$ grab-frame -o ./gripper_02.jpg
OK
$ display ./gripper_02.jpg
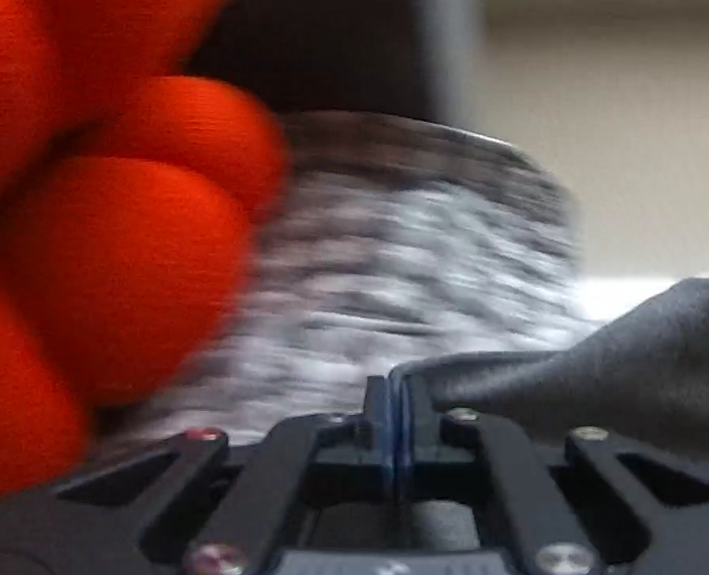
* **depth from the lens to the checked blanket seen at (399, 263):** 12.5 inches.
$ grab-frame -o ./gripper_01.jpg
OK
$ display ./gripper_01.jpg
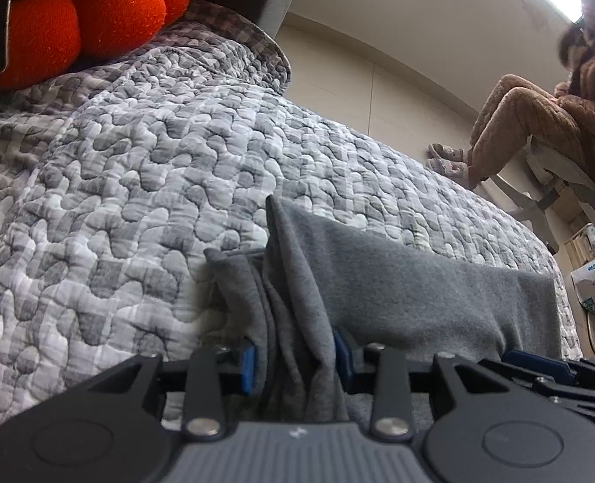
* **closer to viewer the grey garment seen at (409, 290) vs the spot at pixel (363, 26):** The grey garment seen at (409, 290).
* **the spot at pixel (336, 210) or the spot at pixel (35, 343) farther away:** The spot at pixel (336, 210).
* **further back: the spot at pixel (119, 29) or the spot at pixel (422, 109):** The spot at pixel (422, 109).
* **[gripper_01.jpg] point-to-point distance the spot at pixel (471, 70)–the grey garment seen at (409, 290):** 82.1 inches.
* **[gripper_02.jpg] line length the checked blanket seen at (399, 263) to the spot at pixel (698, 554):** 10.3 inches.
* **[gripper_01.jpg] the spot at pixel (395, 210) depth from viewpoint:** 10.8 inches.
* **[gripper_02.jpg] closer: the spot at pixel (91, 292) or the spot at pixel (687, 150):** The spot at pixel (91, 292).
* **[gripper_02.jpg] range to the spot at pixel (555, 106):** 49.2 inches.
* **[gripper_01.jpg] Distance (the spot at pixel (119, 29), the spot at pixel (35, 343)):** 11.9 inches.
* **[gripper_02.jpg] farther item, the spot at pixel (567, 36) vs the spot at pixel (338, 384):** The spot at pixel (567, 36).
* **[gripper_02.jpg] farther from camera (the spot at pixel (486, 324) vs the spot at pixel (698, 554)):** The spot at pixel (486, 324).
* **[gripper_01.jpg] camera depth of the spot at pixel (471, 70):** 63.4 inches.
